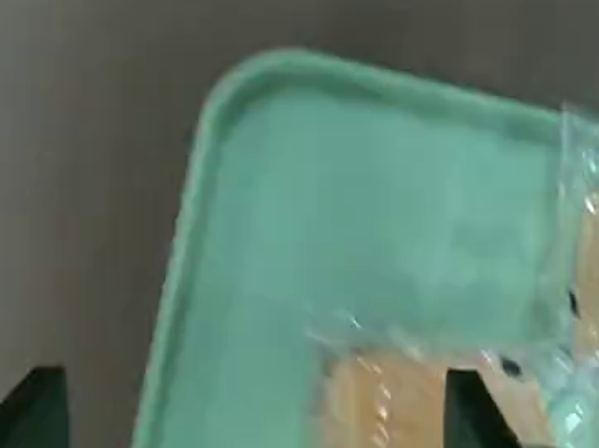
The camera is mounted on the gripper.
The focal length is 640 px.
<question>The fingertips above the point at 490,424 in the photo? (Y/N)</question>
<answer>Y</answer>
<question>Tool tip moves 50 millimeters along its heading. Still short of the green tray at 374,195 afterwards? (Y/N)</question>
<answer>Y</answer>
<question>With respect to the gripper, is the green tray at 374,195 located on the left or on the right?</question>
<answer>right</answer>
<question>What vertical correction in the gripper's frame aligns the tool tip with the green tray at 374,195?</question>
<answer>up 29 millimeters</answer>
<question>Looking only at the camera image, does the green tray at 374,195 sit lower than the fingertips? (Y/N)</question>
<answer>N</answer>
